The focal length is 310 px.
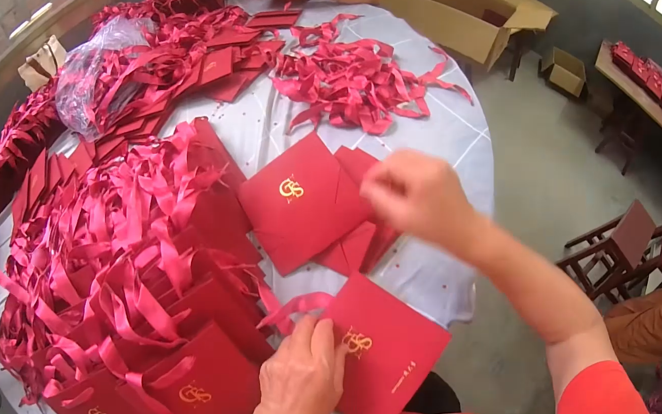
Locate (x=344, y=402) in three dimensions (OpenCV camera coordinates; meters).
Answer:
(0.014, 0.208, 0.286)

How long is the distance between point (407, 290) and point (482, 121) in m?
0.360

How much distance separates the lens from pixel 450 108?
0.535m

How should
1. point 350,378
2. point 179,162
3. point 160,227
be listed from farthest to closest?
point 179,162 > point 350,378 > point 160,227

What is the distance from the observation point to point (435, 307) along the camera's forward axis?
346mm

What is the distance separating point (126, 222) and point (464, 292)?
1.375ft

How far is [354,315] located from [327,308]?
0.032m

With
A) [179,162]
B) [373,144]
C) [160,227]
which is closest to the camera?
[160,227]

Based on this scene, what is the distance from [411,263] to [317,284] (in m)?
0.122

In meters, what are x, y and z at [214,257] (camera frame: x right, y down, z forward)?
(-0.115, 0.050, 0.290)

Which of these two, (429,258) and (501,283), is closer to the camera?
(501,283)

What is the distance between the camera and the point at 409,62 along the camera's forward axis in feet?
2.043

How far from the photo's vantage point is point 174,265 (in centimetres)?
25.0

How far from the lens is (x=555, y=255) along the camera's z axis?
6.534 ft

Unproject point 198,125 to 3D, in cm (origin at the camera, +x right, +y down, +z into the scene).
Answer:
(-22.2, -13.6, 47.6)

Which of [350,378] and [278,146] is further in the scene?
[278,146]

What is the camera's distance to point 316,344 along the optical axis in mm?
273

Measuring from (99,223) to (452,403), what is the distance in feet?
2.189

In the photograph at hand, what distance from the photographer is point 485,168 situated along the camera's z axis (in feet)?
1.520

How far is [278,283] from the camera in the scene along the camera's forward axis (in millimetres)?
371

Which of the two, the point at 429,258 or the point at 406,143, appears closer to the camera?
the point at 429,258

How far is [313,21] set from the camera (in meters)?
0.759

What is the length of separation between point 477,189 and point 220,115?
1.547 ft
